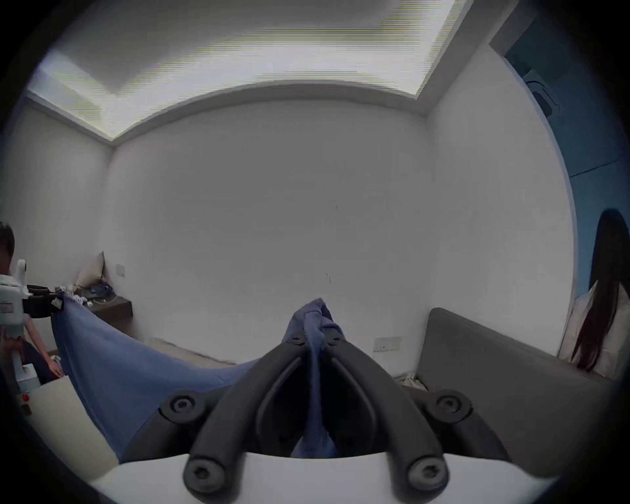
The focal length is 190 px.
<question>I want to know how far pixel (223, 307) is from the camera. [centimetres] Leave out the unit.</question>
<answer>102.2</answer>
<question>How far is pixel (346, 161) from me, looking through this camera? [centimetres] Leave out the unit.</question>
<answer>103.2</answer>
<question>Estimate the distance between the camera and pixel (359, 155). [centimetres] Leave out the unit.</question>
<answer>103.1</answer>
<question>what is distance of pixel (413, 224) to the camera
[centimetres] Leave out the unit.</question>
<answer>101.4</answer>
<question>Estimate the distance between the camera and pixel (430, 142). [centimetres] Leave out the unit.</question>
<answer>102.2</answer>
<question>How far apart are pixel (413, 224) and pixel (223, 307) in real space, point to point? [centimetres] Leave out the unit.</question>
<answer>125.5</answer>
<question>how about pixel (327, 289), is it farther than 70 centimeters from the camera
Answer yes or no.</question>
<answer>Yes</answer>
<question>depth of pixel (319, 156)
[centimetres] Leave out the unit.</question>
<answer>103.6</answer>
